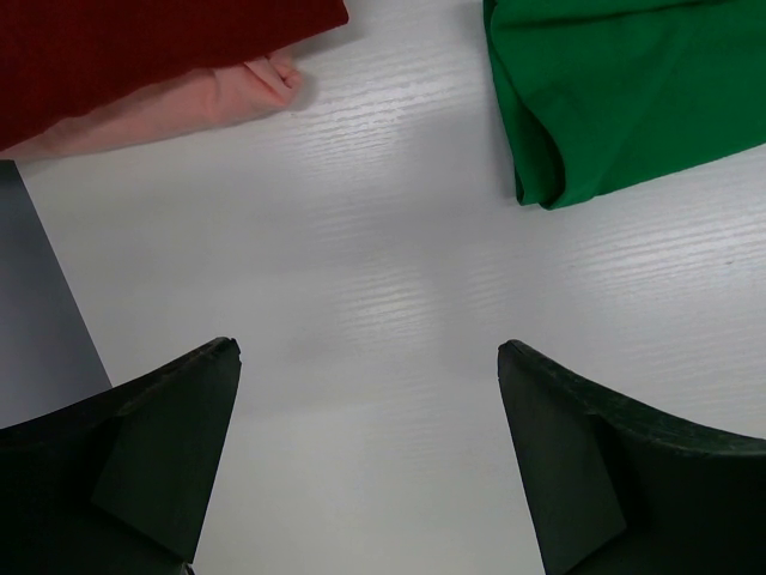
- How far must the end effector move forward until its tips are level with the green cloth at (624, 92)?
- ~10.9 cm
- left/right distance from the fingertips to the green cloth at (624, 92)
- 10.8 cm to the right
